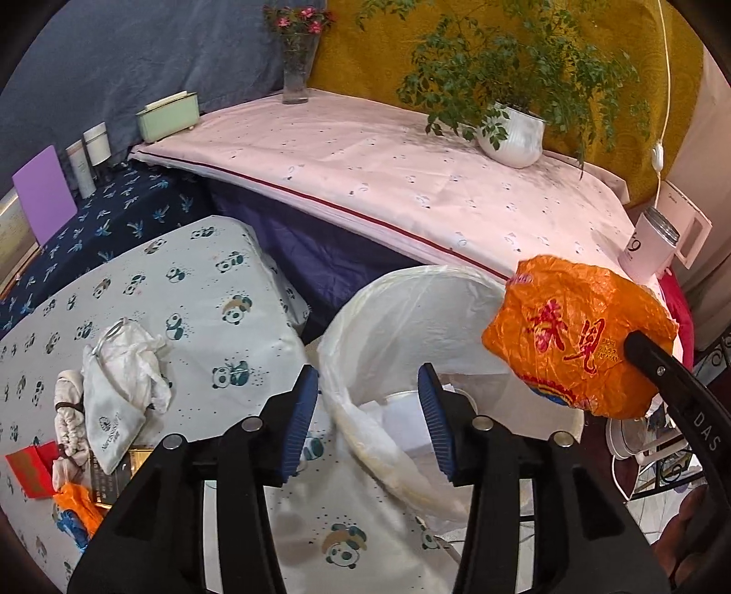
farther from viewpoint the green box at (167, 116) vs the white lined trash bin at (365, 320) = the green box
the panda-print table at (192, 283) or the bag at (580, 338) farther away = the panda-print table
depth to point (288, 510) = 15 centimeters
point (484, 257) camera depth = 29 centimeters
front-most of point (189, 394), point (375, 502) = point (375, 502)
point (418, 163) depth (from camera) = 45 centimeters
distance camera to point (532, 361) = 15 centimeters
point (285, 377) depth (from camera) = 22 centimeters
